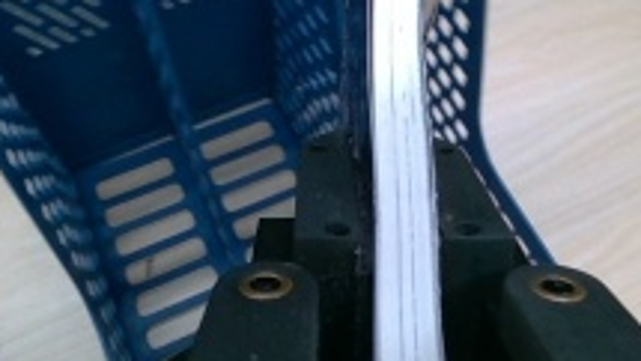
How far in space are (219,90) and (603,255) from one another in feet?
1.023

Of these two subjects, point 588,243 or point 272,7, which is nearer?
point 272,7

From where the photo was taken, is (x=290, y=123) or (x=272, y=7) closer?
(x=272, y=7)

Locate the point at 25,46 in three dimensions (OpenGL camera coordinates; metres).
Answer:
(-0.171, 0.078, -0.371)

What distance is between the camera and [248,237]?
18.79 inches

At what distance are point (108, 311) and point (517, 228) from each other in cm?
25.9

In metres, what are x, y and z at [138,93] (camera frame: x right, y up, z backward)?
(-0.128, 0.061, -0.455)

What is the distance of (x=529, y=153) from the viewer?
51.2 centimetres

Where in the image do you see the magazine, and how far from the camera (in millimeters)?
(406, 96), 79 millimeters

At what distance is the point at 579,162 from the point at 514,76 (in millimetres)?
93

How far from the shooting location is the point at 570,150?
51.4 centimetres

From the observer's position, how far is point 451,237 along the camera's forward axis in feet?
0.265

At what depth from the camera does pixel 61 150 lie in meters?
0.459

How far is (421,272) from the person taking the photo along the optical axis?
0.072 meters

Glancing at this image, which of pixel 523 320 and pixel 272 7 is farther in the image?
pixel 272 7

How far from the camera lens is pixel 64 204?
1.298 feet

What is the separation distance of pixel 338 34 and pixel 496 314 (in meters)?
0.253

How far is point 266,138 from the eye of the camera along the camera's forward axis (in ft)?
1.687
